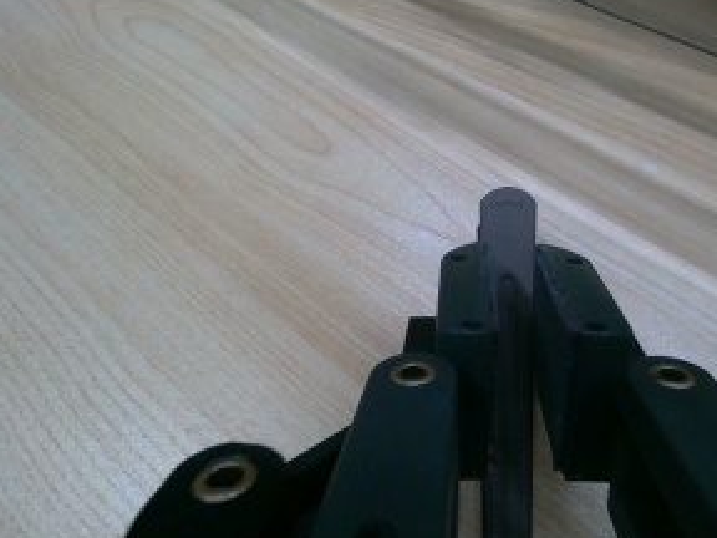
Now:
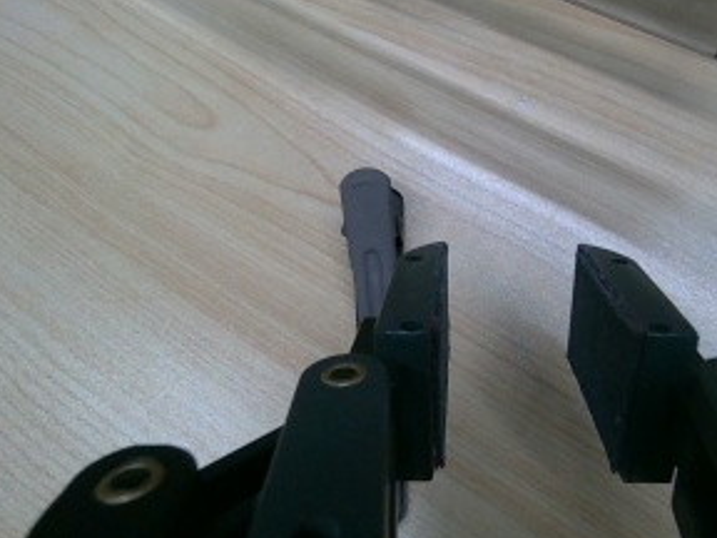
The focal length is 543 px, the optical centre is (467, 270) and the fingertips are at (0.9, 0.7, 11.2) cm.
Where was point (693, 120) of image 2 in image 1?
out of view
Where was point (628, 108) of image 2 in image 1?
out of view
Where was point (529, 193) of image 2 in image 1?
[659, 249]
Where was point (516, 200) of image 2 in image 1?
[646, 255]
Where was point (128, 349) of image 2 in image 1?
[211, 365]
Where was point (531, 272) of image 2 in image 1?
[658, 325]
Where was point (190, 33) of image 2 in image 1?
[315, 70]
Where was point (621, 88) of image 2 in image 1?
out of view
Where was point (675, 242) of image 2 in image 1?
out of view
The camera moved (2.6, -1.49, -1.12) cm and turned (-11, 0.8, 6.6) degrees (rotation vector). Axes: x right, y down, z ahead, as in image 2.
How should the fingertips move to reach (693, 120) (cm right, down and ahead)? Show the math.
In image 1: out of view, so can't triangulate
Estimated depth ≈ 13.9 cm
Right of the camera = (x - centre x) * depth / focal length = (693 - 467) * 13.9 / 543 = 5.8 cm
Down from the camera = (y - centre y) * depth / focal length = (120 - 270) * 13.9 / 543 = -3.8 cm
Offset = (right, down, depth) - fingertips = (5.8, -3.8, 13.9) - (0.9, 0.7, 11.2) = (4.9, -4.5, 2.7) cm
Between the fingers? no
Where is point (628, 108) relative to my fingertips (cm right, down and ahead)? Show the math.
In image 1: out of view, so can't triangulate
Estimated depth ≈ 14.2 cm
Right of the camera = (x - centre x) * depth / focal length = (628 - 467) * 14.2 / 543 = 4.2 cm
Down from the camera = (y - centre y) * depth / focal length = (108 - 270) * 14.2 / 543 = -4.2 cm
Offset = (right, down, depth) - fingertips = (4.2, -4.2, 14.2) - (0.9, 0.7, 11.2) = (3.3, -4.9, 3.0) cm
Between the fingers? no
